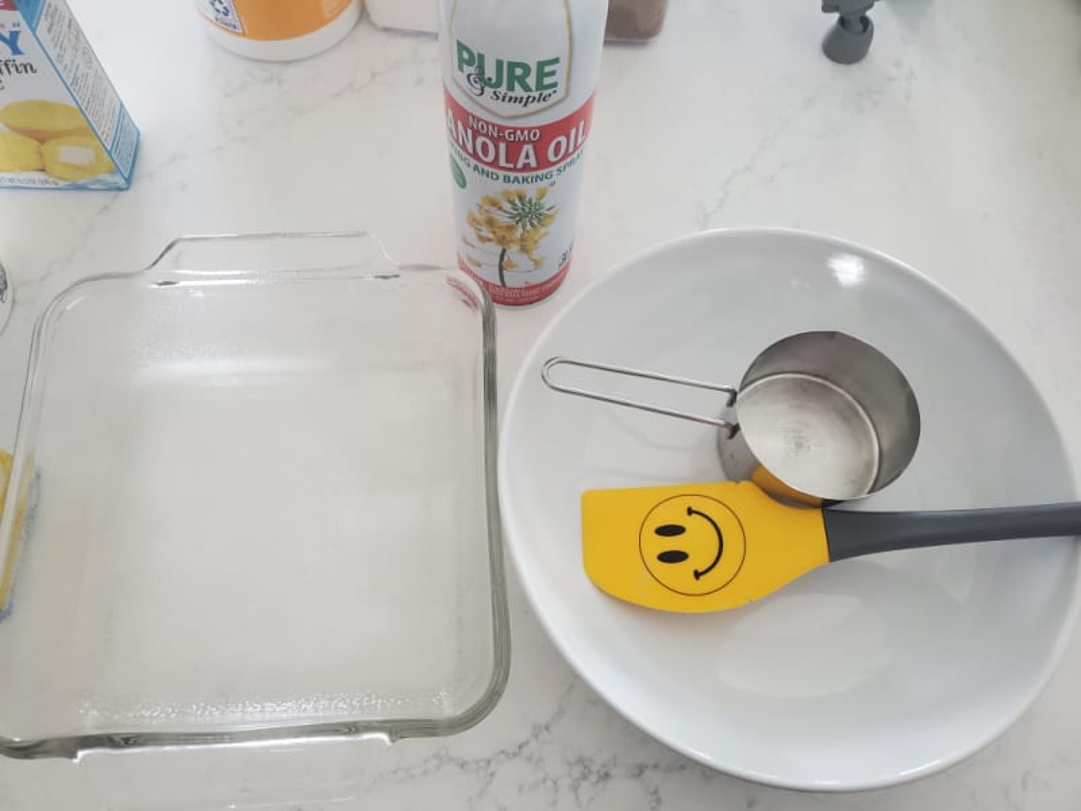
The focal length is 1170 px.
Query: How far does the camera sit from the measuring cup handle at 637,403? No need to be exact. Reply in plain English.
Result: The range from the camera to the measuring cup handle at 637,403 is 50 centimetres.
Query: Camera distance of the stainless steel measuring cup? No need to be exact. Reply in plain English.
Result: In this image, the depth of the stainless steel measuring cup is roughly 53 centimetres.
Query: How far from the stainless steel measuring cup at 800,415 is the measuring cup handle at 637,403? No need to be exact. Reply in plain English.
Result: Going straight from the measuring cup handle at 637,403 to the stainless steel measuring cup at 800,415 covers 8 centimetres.
Query: How far off is the spot at 58,619 from whoever took this picture? No need to be exact. Reply in plain English.
Result: By my estimate, the spot at 58,619 is 51 centimetres from the camera.
Query: Can you tell how far the spot at 257,394 is from the camera? No need to be exact. Reply in plain English.
Result: Measured from the camera, the spot at 257,394 is 56 centimetres away.
Query: What's the depth of the spot at 501,277 in this frame? No need to be exact. Reply in plain English.
Result: The z-distance from the camera to the spot at 501,277 is 54 centimetres.
Query: From this vantage point, how far off is the spot at 839,288? No need to be exact. Reply in plain English.
Result: The photo places the spot at 839,288 at a depth of 54 centimetres.
